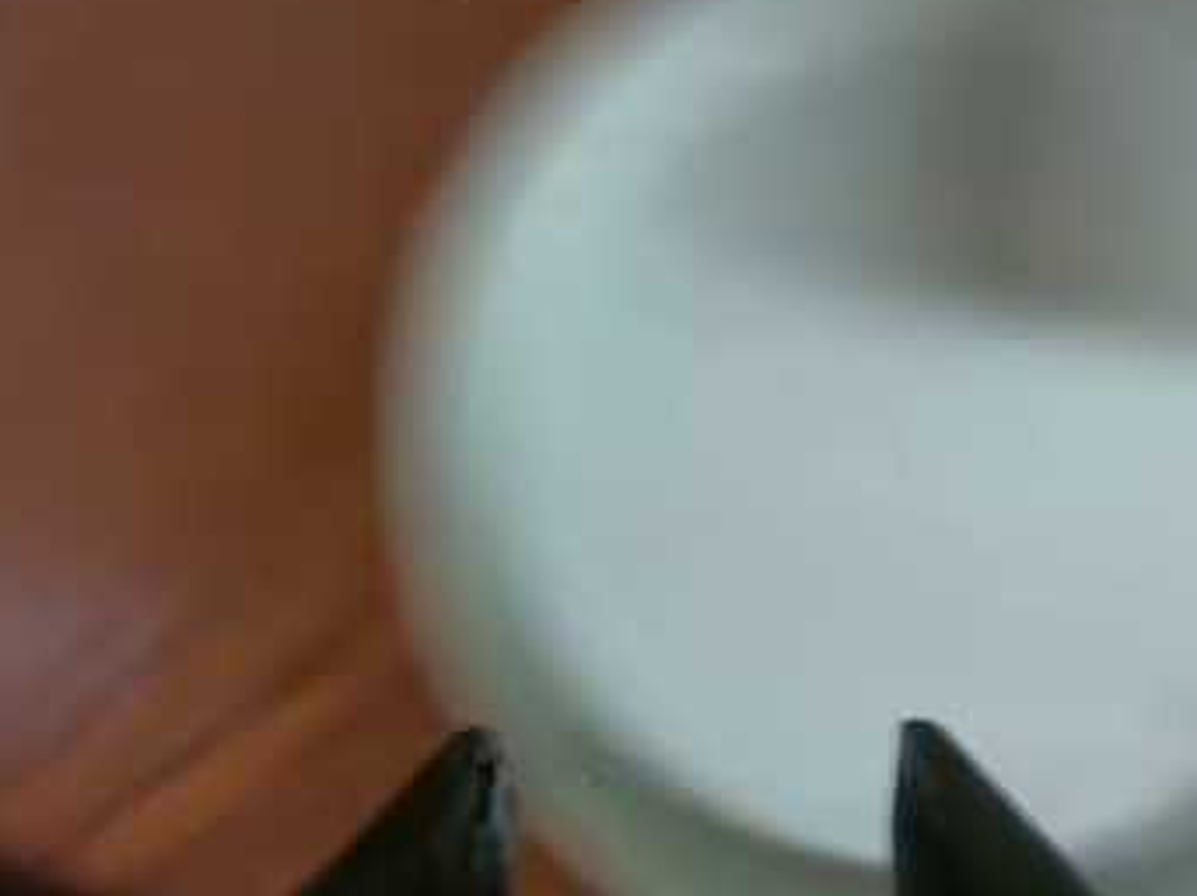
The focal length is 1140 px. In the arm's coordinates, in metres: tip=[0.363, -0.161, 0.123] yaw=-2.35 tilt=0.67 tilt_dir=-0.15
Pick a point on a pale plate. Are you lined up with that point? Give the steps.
Pale plate: at (978, 379)
Where the gripper would land if lowered vertically: (975, 656)
Offset right in the picture ≈ 0.002 m
Offset up in the picture ≈ 0.051 m
Picture right, in the arm's axes = (cos(yaw), sin(yaw)) = (cos(-2.35), sin(-2.35)) = (-0.703, -0.711)
Picture up, in the arm's axes = (-sin(yaw), cos(yaw)) = (0.711, -0.703)
Move = offset right × picture right + offset up × picture up = 0.002 × (-0.703, -0.711) + 0.051 × (0.711, -0.703) = (0.035, -0.037) m
New position = tip + move = (0.363, -0.161) + (0.035, -0.037) = (0.398, -0.198) m
Length of the move = √(0.035² + (-0.037)²) = 0.051 m
Lined up (within 0.02 m)? 0.051 ≥ 0.02, so no
